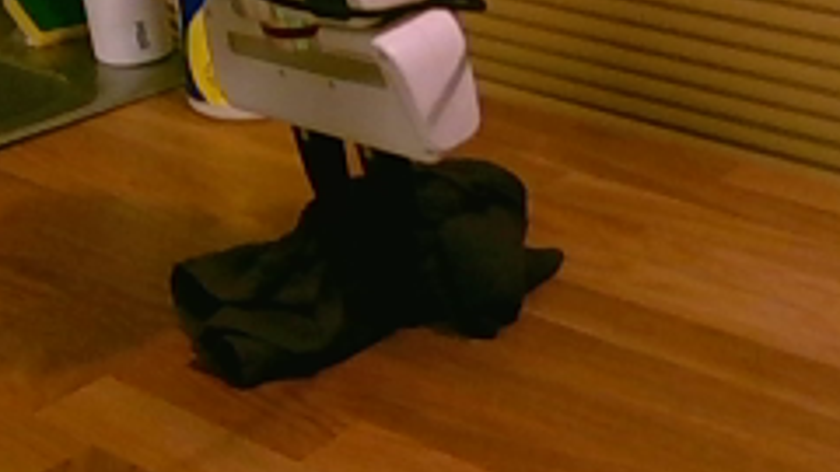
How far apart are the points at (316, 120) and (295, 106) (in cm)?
1.9
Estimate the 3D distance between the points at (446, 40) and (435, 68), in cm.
1.6
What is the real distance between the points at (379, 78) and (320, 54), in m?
0.05
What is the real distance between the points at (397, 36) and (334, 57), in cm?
6.6
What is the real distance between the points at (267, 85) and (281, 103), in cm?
1.3
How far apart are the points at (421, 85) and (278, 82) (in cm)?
13.2
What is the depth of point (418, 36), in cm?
69.2
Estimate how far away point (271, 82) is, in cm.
79.5
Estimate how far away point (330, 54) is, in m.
0.74
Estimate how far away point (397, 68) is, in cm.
69.0
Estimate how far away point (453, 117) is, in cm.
71.1
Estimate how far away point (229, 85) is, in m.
0.83
